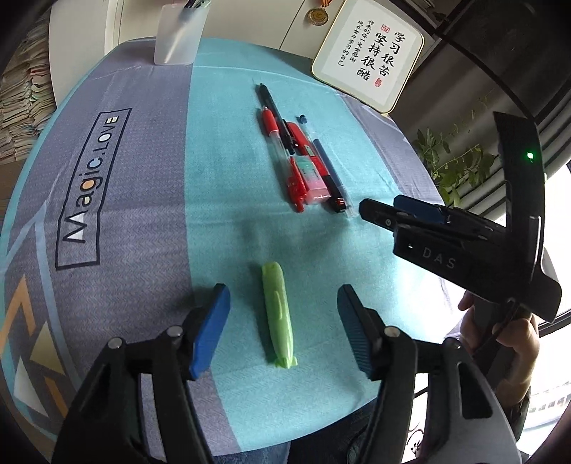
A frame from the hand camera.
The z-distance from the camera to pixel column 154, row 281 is 11.0cm.
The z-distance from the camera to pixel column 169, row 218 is 12.9cm.
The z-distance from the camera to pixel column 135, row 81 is 17.1cm.
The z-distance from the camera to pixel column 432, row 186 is 32.2cm.
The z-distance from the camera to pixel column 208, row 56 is 24.9cm.
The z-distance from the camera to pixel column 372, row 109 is 36.8cm.
